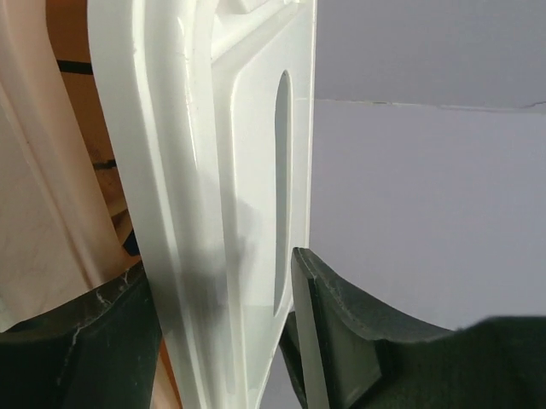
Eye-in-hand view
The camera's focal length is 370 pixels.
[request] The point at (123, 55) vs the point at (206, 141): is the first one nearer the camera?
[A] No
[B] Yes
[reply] B
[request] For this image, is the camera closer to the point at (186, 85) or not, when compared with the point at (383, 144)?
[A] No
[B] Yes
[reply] B
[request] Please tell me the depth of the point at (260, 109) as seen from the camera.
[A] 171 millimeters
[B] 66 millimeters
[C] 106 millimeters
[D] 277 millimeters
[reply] A
